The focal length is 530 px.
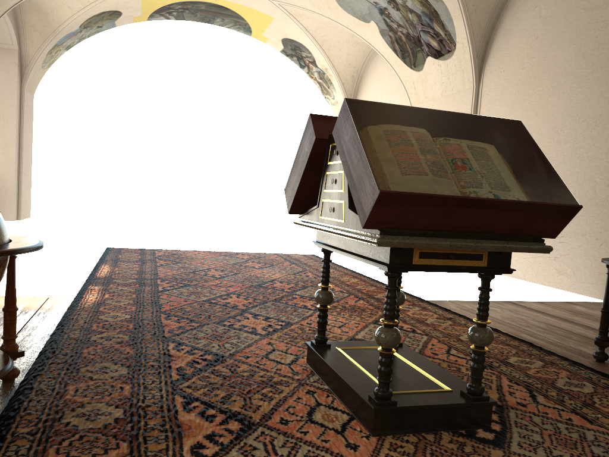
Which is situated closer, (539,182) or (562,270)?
(539,182)

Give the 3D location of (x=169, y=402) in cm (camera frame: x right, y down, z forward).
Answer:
(-85, 103, 333)

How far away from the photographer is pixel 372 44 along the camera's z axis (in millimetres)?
15418

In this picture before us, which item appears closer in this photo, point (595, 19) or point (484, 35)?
point (595, 19)

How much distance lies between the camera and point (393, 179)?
8.85 ft

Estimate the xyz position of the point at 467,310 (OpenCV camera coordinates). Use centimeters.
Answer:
(218, 96, 707)

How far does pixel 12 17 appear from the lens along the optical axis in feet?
49.9

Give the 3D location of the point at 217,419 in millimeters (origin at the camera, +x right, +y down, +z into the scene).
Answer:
(-517, 1068, 3127)

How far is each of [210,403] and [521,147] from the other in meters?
2.51

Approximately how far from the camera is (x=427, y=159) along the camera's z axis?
290 centimetres

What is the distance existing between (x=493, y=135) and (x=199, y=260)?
24.7 ft

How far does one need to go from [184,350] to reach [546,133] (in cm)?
859

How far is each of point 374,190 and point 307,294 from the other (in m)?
4.77

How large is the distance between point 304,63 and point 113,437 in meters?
18.9

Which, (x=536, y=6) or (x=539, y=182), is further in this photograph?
(x=536, y=6)

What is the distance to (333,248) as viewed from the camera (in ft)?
12.3

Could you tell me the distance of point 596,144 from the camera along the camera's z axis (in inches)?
355

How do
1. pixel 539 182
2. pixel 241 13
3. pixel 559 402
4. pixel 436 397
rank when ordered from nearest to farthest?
pixel 539 182
pixel 436 397
pixel 559 402
pixel 241 13

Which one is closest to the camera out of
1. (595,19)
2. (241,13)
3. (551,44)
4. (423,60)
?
(595,19)

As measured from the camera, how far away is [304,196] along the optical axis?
409cm

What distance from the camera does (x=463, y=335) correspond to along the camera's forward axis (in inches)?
221

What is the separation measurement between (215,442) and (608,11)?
9631 millimetres

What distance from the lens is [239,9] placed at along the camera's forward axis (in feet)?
57.5
